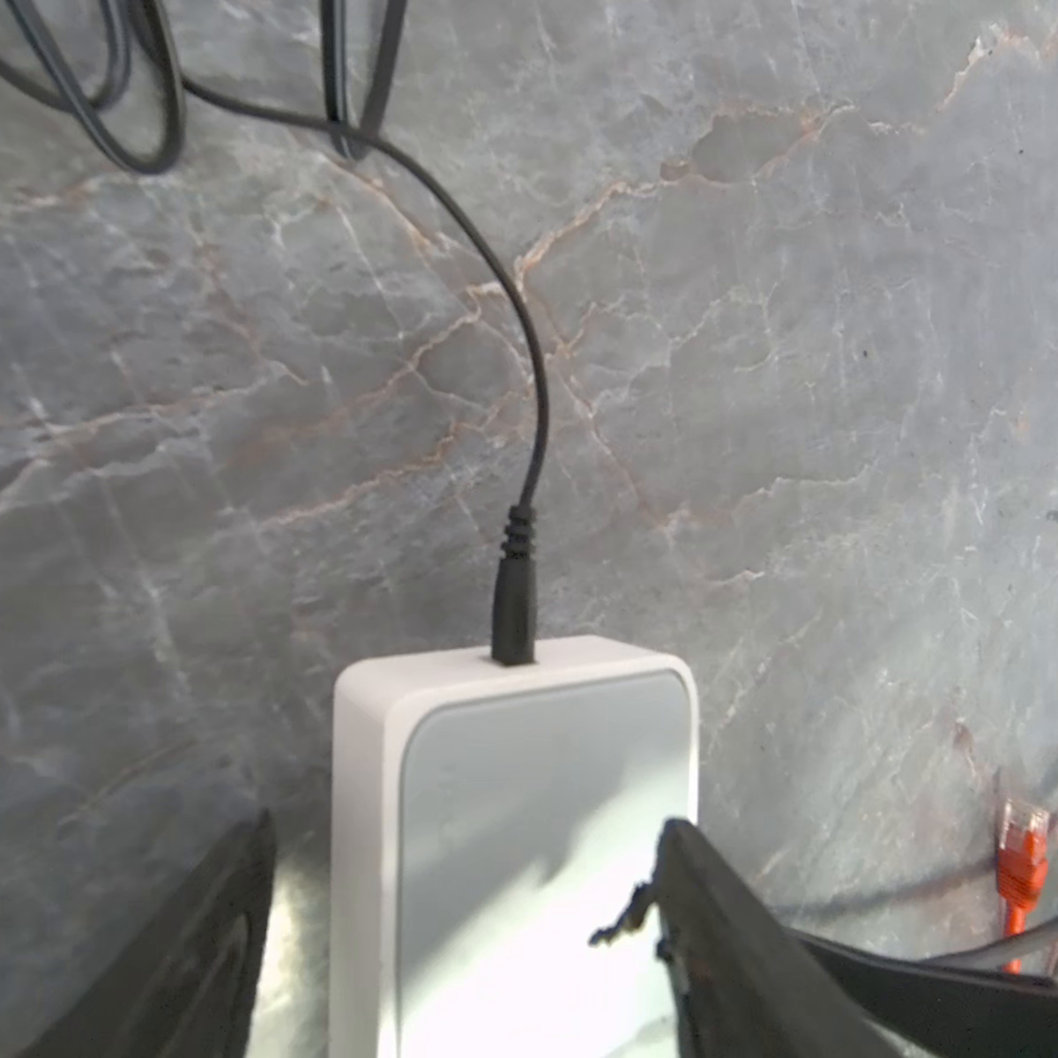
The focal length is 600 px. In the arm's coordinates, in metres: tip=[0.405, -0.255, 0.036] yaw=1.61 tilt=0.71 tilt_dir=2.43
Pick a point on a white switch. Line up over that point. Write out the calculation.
White switch: pixel (506, 826)
Going straight down, the gripper lands at: (444, 864)
Error right in the picture ≈ 0.009 m
Error up in the picture ≈ 0.006 m
Picture right, in the arm's axes = (cos(yaw), sin(yaw)) = (cos(1.61), sin(1.61)) = (-0.039, 0.999)
Picture up, in the arm's axes = (-sin(yaw), cos(yaw)) = (-0.999, -0.039)
Move = error right × picture right + error up × picture up = 0.009 × (-0.039, 0.999) + 0.006 × (-0.999, -0.039) = (-0.006, 0.009) m
Target = tip + move = (0.405, -0.255) + (-0.006, 0.009) = (0.399, -0.246) m
Length of the move = √((-0.006)² + 0.009²) = 0.011 m
Lined up before moving (within 0.02 m)? 0.011 < 0.02, so yes
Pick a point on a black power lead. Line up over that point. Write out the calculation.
Black power lead: pixel (510, 614)
Going straight down, the gripper lands at: (444, 864)
Error right in the picture ≈ 0.016 m
Error up in the picture ≈ 0.035 m
Picture right, in the arm's axes = (cos(yaw), sin(yaw)) = (cos(1.61), sin(1.61)) = (-0.039, 0.999)
Picture up, in the arm's axes = (-sin(yaw), cos(yaw)) = (-0.999, -0.039)
Move = error right × picture right + error up × picture up = 0.016 × (-0.039, 0.999) + 0.035 × (-0.999, -0.039) = (-0.036, 0.015) m
Target = tip + move = (0.405, -0.255) + (-0.036, 0.015) = (0.369, -0.240) m
Length of the move = √((-0.036)² + 0.015²) = 0.039 m
Lined up before moving (within 0.02 m)? 0.039 ≥ 0.02, so no
